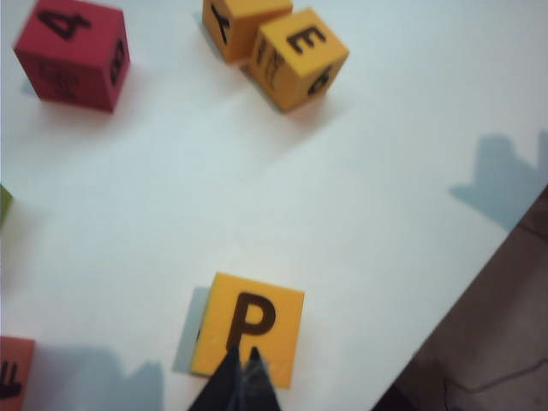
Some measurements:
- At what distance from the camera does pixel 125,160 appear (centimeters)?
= 27.1
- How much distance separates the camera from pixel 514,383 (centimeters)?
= 109.3
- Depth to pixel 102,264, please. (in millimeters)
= 243
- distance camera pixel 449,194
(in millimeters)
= 327
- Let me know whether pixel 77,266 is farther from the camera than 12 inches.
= no
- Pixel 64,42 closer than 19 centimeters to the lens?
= no
